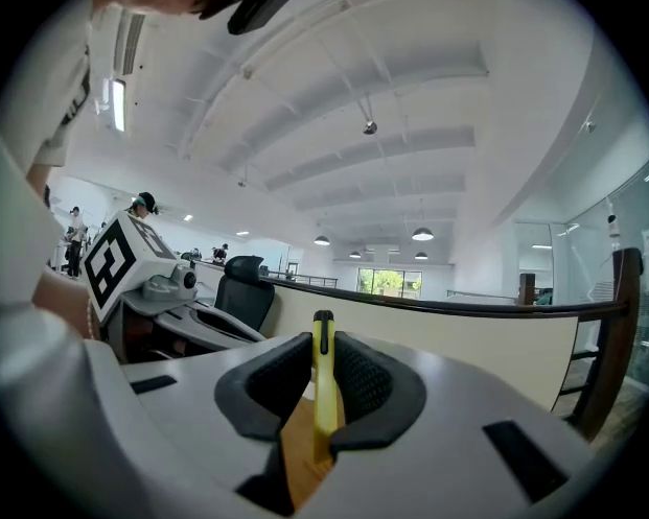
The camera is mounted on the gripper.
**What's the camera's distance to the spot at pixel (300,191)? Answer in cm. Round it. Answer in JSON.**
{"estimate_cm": 445}

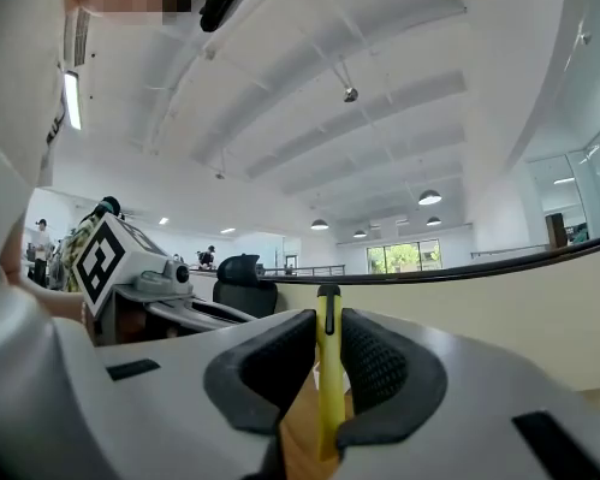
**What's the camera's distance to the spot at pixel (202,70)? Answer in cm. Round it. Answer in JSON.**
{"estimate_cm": 173}

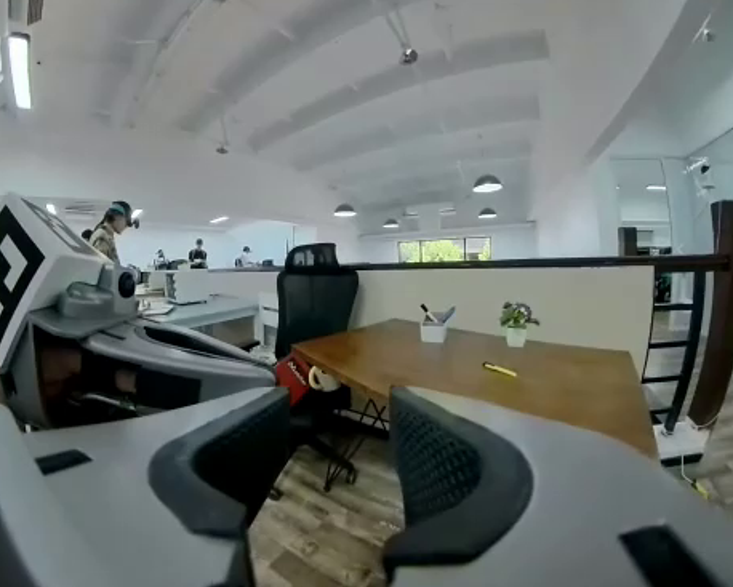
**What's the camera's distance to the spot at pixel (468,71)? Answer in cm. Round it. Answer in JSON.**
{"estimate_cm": 244}

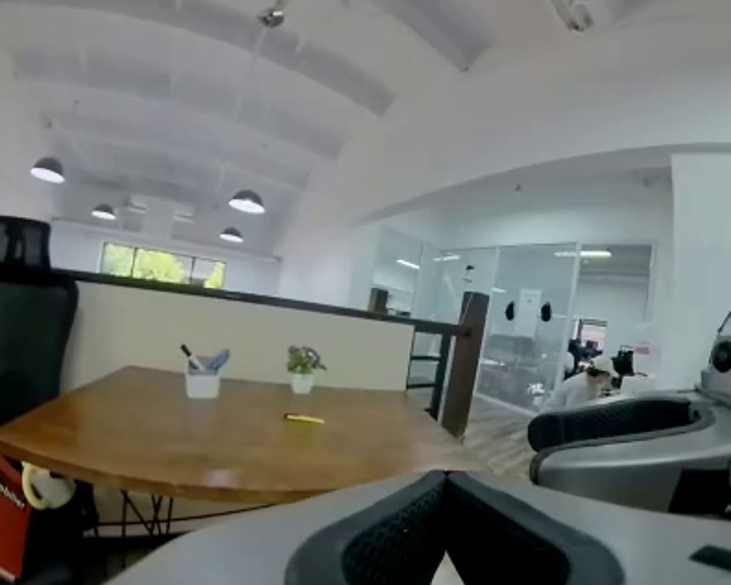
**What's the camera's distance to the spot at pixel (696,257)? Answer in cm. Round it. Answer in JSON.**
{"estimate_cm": 68}

